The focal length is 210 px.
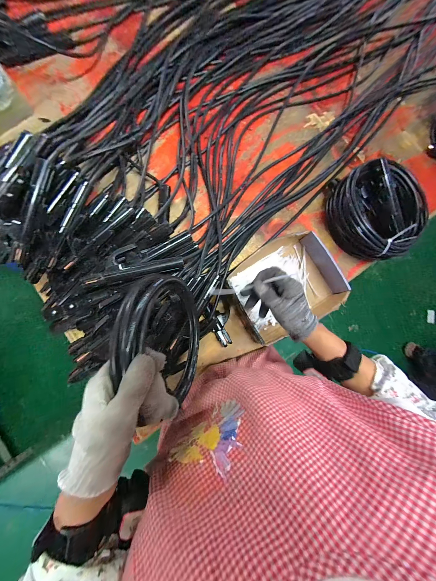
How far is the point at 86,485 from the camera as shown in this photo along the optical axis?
192mm

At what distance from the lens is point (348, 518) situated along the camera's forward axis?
0.146m

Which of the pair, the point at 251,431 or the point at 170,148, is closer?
the point at 251,431

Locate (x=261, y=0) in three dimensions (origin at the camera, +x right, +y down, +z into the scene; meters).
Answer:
(0.127, -0.849, 0.622)

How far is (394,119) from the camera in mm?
618

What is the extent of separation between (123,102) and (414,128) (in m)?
0.801

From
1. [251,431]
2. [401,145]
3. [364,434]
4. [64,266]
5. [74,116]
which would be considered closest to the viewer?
[364,434]

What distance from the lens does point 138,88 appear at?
54.9 cm

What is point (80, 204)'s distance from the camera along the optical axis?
1.408 feet

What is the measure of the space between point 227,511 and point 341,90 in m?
0.938

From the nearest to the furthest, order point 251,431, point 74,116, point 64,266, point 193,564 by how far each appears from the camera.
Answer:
point 193,564, point 251,431, point 64,266, point 74,116

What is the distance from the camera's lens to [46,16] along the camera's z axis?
22.72 inches

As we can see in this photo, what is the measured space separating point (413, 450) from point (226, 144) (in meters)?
0.667

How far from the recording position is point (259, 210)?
21.77 inches

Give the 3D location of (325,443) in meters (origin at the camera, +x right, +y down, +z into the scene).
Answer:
(0.097, 0.138, 0.191)

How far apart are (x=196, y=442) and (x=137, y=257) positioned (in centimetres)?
34.9

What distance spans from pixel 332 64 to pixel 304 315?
2.550ft

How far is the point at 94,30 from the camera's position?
1.942 ft

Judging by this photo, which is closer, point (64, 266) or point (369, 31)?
point (64, 266)

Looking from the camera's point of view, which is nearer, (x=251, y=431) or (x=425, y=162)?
(x=251, y=431)

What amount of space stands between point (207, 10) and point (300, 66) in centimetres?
30.0

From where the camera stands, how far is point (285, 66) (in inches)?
24.00

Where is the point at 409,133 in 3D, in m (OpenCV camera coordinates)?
(0.540, -0.442, 0.600)
